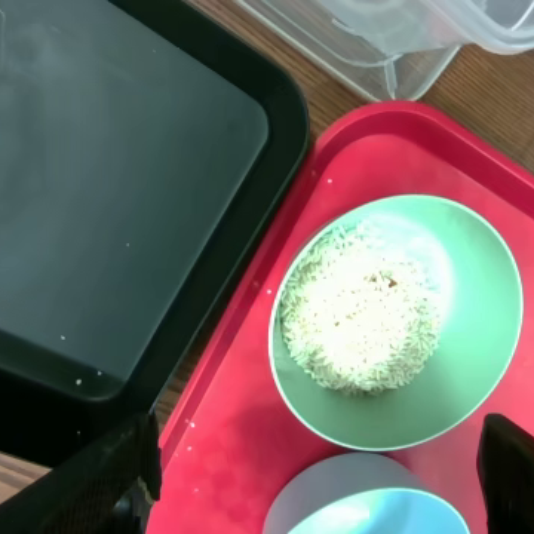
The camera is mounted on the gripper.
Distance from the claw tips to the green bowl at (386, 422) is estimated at sixteen centimetres.
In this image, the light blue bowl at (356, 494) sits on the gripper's right.
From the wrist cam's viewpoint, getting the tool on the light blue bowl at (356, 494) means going down.
